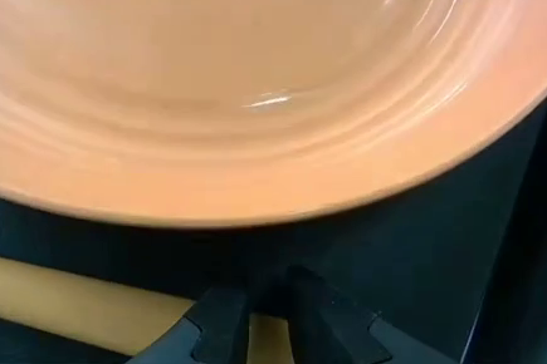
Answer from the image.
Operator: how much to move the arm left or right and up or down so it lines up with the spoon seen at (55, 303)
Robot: left: 5.6 cm, down: 0.1 cm
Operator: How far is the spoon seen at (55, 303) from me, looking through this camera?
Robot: 10.4 cm
